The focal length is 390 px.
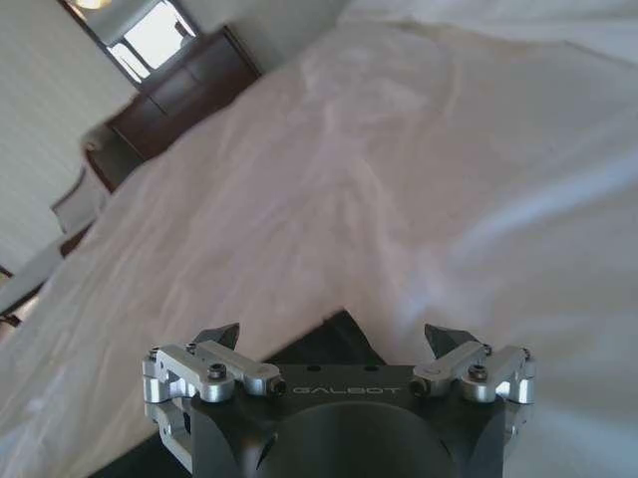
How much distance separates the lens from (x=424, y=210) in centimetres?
33.3

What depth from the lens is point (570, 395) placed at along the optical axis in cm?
18.6

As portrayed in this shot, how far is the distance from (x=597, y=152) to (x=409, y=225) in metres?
0.141

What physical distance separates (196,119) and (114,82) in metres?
0.858

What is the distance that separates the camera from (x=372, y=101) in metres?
0.590

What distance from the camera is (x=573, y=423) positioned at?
17.8 centimetres

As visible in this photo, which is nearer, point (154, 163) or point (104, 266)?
point (104, 266)

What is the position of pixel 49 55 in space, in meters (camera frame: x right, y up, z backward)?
(-2.039, 1.441, -2.973)

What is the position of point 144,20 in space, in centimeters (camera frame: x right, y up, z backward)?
(-129.3, 168.5, -293.2)

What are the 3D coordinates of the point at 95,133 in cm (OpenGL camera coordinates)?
(-155.2, 76.8, -273.9)

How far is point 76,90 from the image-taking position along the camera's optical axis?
10.236 feet

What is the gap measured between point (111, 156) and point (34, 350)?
2553mm

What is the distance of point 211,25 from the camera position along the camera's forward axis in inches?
118.87

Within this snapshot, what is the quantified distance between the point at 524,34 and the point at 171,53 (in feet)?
10.594

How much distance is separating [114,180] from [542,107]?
120.05 inches

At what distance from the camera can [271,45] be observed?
314.4 cm

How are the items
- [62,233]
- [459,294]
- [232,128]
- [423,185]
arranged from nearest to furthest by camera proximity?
[459,294] → [423,185] → [232,128] → [62,233]

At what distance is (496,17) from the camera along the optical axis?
0.465 metres

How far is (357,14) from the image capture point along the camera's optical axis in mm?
1196

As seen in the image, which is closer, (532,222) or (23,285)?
(532,222)

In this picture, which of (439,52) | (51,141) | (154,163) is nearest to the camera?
(439,52)

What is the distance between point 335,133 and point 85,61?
3.292 m

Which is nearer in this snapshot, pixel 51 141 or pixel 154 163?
pixel 154 163
